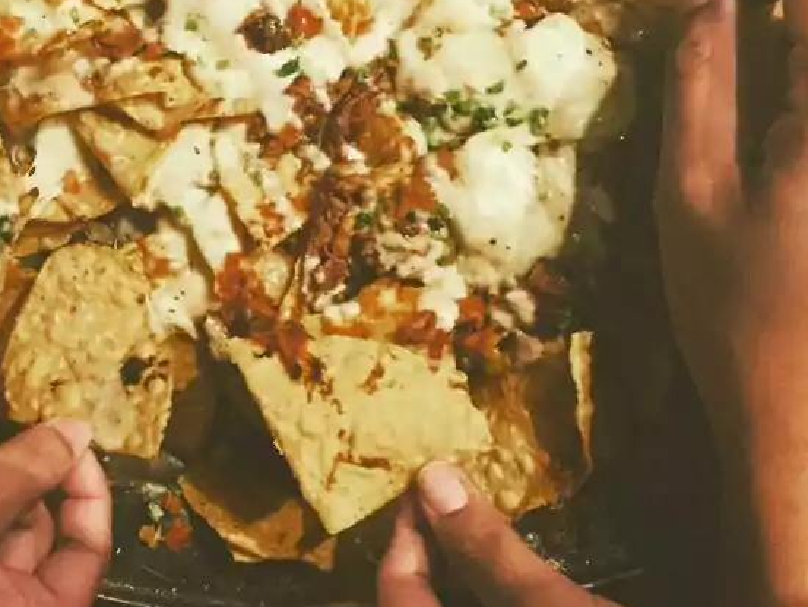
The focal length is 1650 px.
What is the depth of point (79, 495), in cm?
42.6
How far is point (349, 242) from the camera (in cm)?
43.4
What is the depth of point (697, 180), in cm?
40.7
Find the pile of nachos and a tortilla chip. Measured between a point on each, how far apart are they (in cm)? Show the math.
Pile of nachos: at (234, 127), depth ≈ 43.9 cm
Tortilla chip: at (358, 420), depth ≈ 42.0 cm
Offset across the image ≈ 8.1 cm
Depth offset = 43.9 - 42.0 = 1.9 cm
Straight-line distance = √(offset across the image² + depth offset²) = √(8.1² + 1.9²) = 8.3 cm
